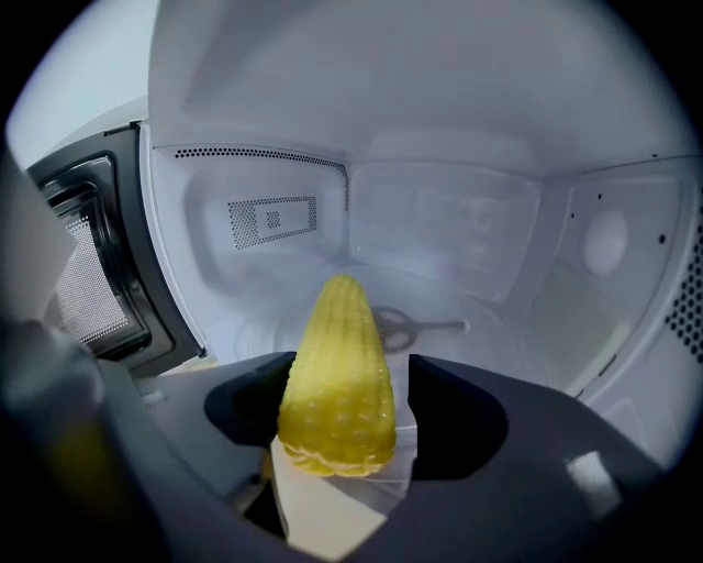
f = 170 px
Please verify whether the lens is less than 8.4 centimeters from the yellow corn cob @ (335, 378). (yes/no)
yes

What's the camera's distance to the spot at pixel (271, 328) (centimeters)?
Roughly 15.2 centimeters.

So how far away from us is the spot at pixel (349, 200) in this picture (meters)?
0.293 meters or so.

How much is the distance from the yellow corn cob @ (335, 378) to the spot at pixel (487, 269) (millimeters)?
They're about 237 millimeters apart.

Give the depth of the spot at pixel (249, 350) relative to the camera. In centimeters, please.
13.2 centimeters or so.

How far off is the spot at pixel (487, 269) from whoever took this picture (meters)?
Its depth is about 0.192 meters.

